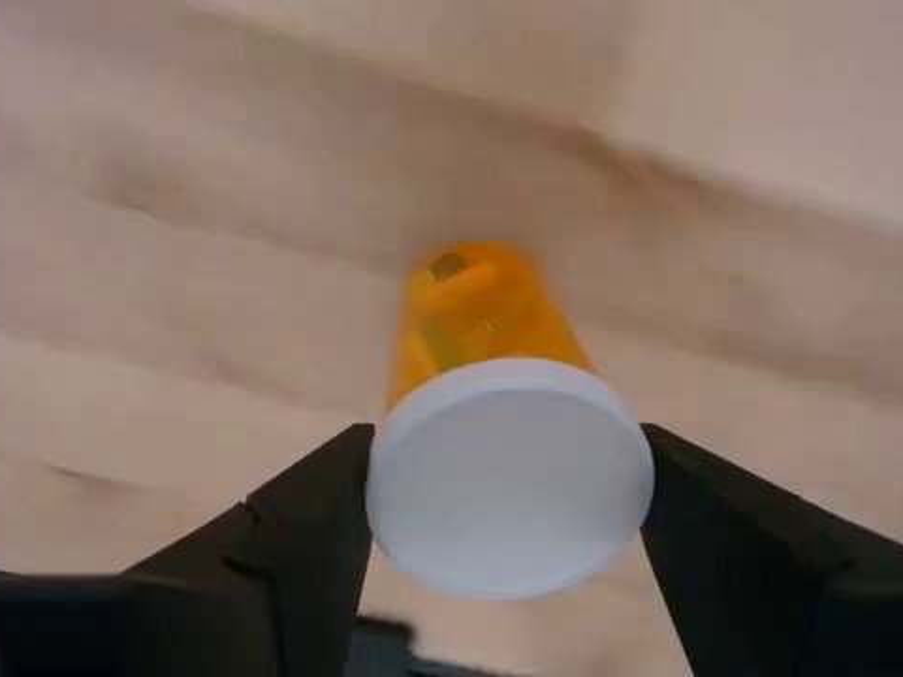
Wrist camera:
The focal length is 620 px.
How much is the width of the white cap seen at (508, 489) in inches? Number only. 1.7
